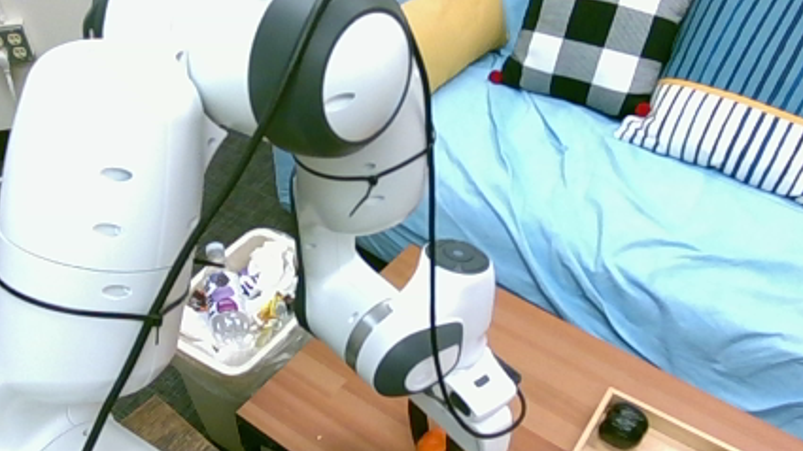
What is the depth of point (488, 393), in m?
0.822
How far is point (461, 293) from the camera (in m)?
0.754
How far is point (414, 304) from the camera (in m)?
0.742
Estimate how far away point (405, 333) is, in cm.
72.7
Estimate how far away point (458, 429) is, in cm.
88.6
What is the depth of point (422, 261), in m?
0.772
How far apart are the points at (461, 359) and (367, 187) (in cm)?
27.8
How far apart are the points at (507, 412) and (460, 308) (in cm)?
16.1
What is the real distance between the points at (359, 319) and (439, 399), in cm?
20.2
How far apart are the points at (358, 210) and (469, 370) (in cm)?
32.5
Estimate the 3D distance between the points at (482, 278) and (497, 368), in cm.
13.3
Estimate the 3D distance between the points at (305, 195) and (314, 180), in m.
0.050
